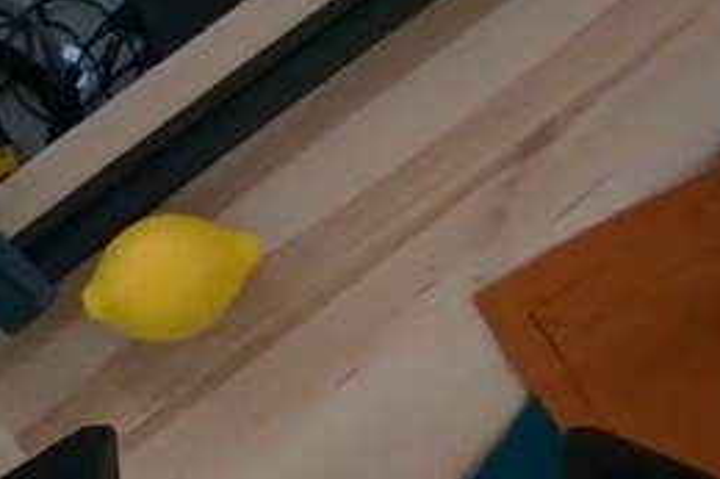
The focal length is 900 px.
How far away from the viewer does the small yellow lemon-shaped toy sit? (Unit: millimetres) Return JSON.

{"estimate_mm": 299}

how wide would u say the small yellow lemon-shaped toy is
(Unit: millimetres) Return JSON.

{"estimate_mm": 45}

